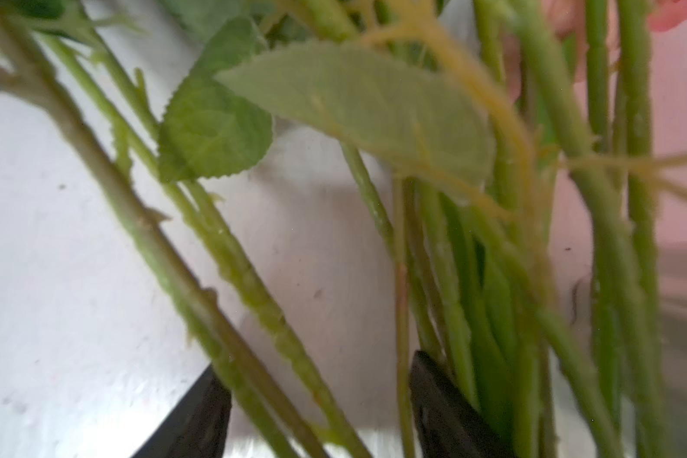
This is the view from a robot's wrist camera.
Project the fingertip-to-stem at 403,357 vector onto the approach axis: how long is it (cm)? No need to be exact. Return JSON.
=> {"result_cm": 1}
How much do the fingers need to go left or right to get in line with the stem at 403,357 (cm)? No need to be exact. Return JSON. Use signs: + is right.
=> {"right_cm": 3}
